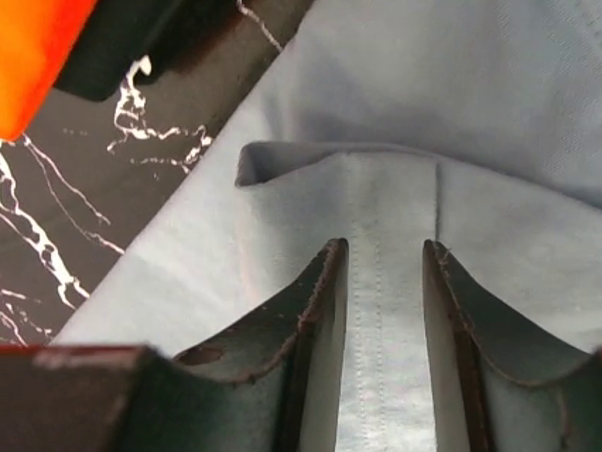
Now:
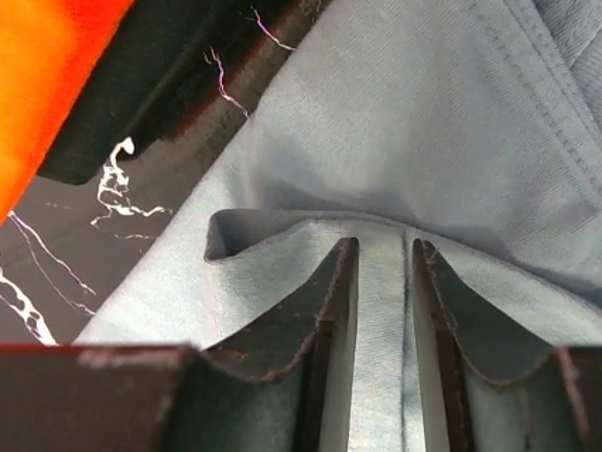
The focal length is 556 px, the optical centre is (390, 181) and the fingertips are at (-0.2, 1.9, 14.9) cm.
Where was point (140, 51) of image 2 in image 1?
out of view
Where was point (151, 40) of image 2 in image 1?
out of view
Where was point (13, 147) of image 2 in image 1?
[39, 39]
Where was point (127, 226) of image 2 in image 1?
[143, 150]
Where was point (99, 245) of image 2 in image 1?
[115, 172]
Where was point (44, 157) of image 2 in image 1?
[68, 56]
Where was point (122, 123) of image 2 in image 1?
[142, 33]
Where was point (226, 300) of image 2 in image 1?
[258, 228]
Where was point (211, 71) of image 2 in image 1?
out of view
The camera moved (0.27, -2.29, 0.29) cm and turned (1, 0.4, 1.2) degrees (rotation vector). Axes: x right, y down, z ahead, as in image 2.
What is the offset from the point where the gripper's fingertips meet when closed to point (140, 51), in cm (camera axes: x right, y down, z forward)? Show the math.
In image 1: out of view, so can't triangulate
Depth ≈ 13.8 cm
Right of the camera = (x - centre x) × depth / focal length = (140 - 390) × 13.8 / 556 = -6.2 cm
Down from the camera = (y - centre y) × depth / focal length = (51 - 181) × 13.8 / 556 = -3.2 cm
Offset = (right, down, depth) - fingertips = (-6.2, -3.2, 13.8) - (-0.2, 1.9, 14.9) = (-6.0, -5.1, -1.1) cm
Would closing now pinch that exact spot? no
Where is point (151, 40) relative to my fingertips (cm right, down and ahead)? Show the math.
In image 1: out of view, so can't triangulate
Depth ≈ 13.7 cm
Right of the camera = (x - centre x) × depth / focal length = (151 - 390) × 13.7 / 556 = -5.9 cm
Down from the camera = (y - centre y) × depth / focal length = (40 - 181) × 13.7 / 556 = -3.5 cm
Offset = (right, down, depth) - fingertips = (-5.9, -3.5, 13.7) - (-0.2, 1.9, 14.9) = (-5.7, -5.4, -1.2) cm
Would closing now pinch that exact spot? no
